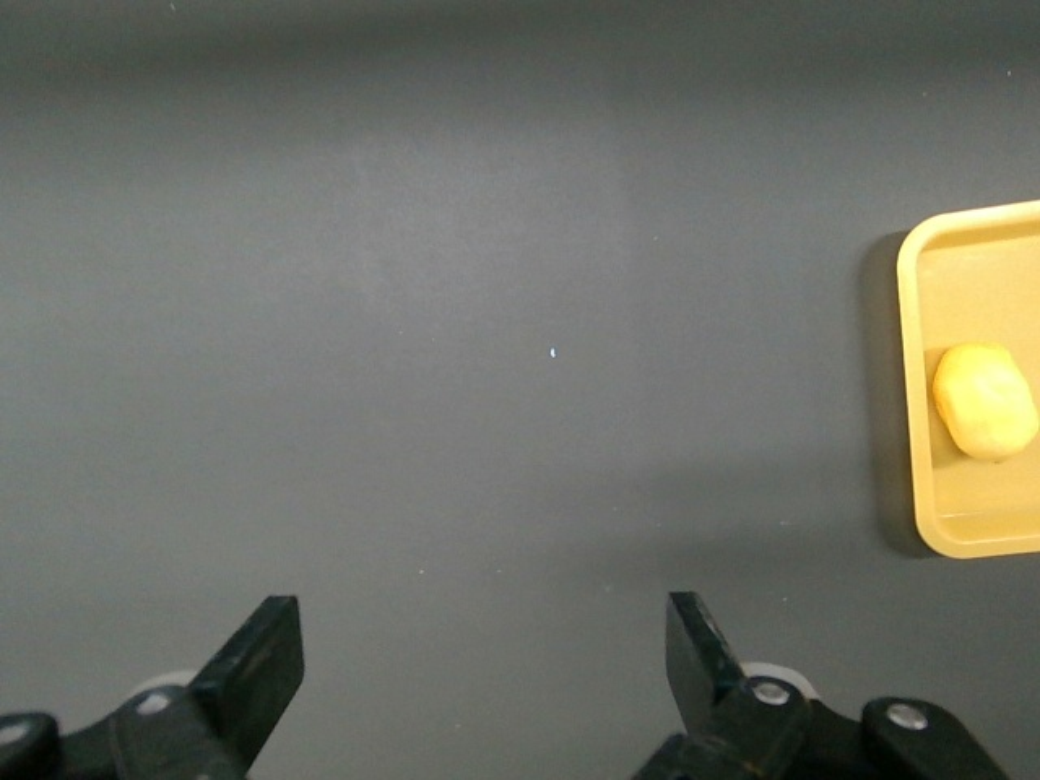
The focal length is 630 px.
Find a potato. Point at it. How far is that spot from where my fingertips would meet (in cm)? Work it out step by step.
Where the fingertips would meet: pixel (485, 635), depth ≈ 16.4 cm
Potato: pixel (983, 398), depth ≈ 43.2 cm
Forward = object depth - fingertip depth = 43.2 - 16.4 = 26.8 cm
Right of the fingertips ≈ 32.8 cm
Down from the fingertips ≈ -6.1 cm
Straight-line distance = √(forward² + right² + down²) = √(26.8² + 32.8² + (-6.1)²) = 42.8 cm
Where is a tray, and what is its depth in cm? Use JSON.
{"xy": [969, 264], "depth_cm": 48.7}
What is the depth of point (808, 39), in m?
0.485
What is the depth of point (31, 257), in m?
0.541
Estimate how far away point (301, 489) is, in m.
0.542
